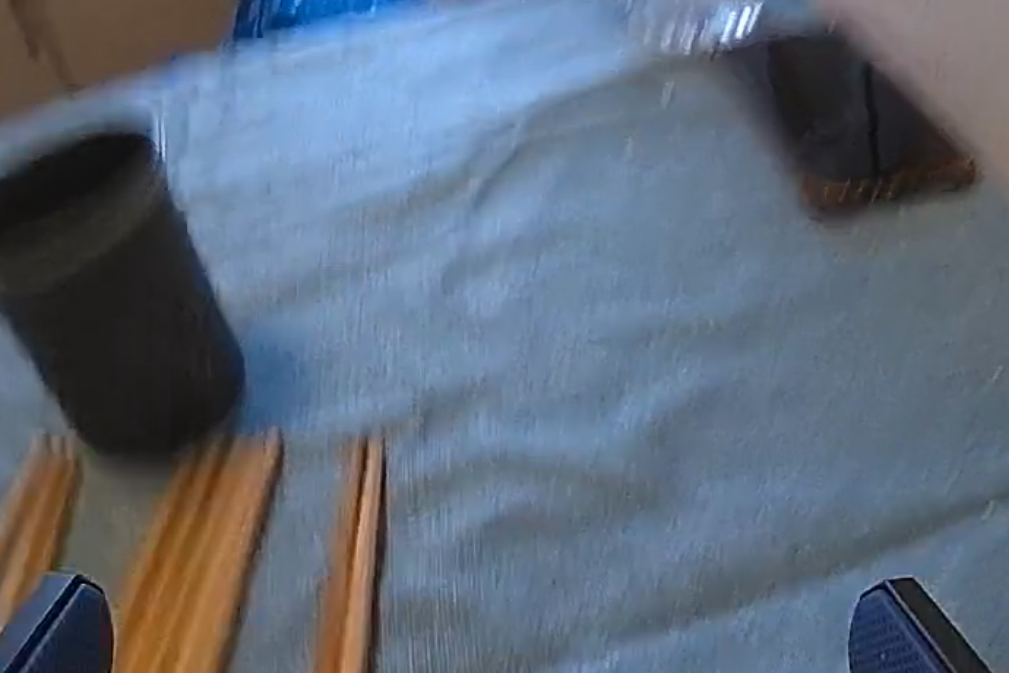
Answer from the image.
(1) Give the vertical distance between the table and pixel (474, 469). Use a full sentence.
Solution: Pixel (474, 469) is 0.0 centimeters above the table.
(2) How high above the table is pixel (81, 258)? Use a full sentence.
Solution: Pixel (81, 258) is 8.6 centimeters above the table.
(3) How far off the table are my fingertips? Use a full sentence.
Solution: The tool tip's height over the table is 9.9 centimeters.
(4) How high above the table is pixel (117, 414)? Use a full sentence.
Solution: Pixel (117, 414) is 2.3 centimeters above the table.
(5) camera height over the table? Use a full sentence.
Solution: The camera is 20.8 centimeters above the table.
